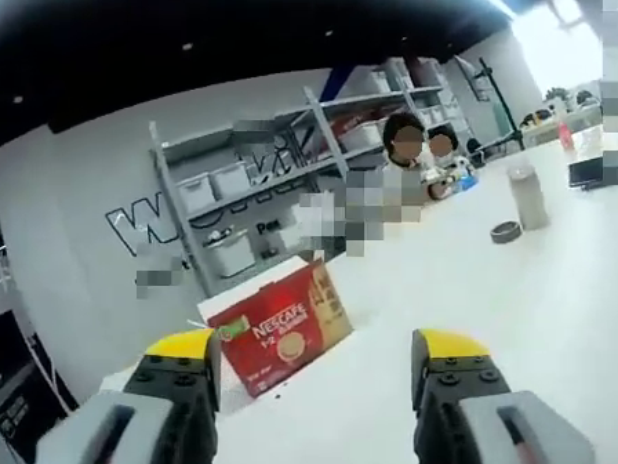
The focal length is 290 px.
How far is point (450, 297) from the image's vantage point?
504mm

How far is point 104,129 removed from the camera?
2.193m

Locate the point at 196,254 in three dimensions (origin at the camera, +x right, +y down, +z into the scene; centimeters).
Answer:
(-80.3, 17.5, 197.8)

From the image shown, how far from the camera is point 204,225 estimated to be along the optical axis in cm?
262.1

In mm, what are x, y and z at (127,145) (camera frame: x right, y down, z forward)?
(-1756, -769, 2315)

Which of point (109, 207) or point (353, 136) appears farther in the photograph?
point (353, 136)

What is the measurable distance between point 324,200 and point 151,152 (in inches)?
68.80

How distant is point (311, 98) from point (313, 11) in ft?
3.225

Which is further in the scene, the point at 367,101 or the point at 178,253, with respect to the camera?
the point at 367,101

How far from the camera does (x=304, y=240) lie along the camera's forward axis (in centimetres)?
243.4

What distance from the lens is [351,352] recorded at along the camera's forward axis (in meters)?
0.493

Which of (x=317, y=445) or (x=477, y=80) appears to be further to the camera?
(x=477, y=80)

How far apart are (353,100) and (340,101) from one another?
20.9cm

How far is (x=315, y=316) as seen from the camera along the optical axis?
0.533 meters

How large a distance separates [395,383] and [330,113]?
315.5cm

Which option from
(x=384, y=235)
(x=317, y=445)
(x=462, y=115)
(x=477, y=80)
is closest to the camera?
(x=317, y=445)

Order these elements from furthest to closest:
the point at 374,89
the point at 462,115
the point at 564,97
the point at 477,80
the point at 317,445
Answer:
1. the point at 462,115
2. the point at 374,89
3. the point at 564,97
4. the point at 477,80
5. the point at 317,445

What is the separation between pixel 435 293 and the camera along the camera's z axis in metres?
0.554

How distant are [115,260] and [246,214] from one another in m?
1.367

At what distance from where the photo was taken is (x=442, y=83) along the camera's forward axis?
4.187 metres

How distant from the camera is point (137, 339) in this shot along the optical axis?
2177 millimetres

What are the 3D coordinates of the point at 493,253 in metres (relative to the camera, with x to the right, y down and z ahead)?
(0.413, 0.059, 0.564)

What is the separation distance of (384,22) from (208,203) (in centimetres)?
312.5
